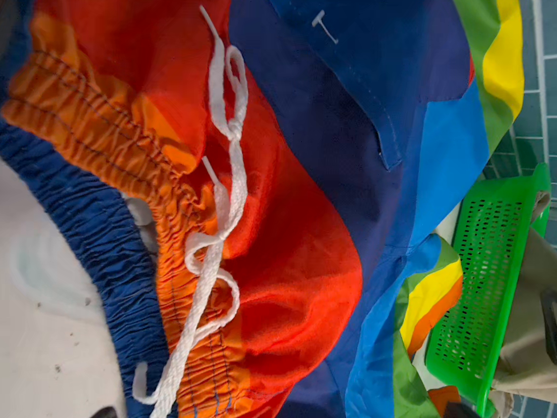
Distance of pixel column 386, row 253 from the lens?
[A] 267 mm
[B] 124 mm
A

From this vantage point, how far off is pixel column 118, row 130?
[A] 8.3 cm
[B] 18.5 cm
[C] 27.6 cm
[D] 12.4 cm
D

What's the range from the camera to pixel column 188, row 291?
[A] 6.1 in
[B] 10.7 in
A

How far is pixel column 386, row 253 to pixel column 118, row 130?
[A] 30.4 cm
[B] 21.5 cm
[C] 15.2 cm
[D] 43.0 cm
B

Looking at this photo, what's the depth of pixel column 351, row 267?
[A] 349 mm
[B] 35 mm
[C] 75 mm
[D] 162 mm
D

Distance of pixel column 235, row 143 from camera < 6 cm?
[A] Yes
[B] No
B

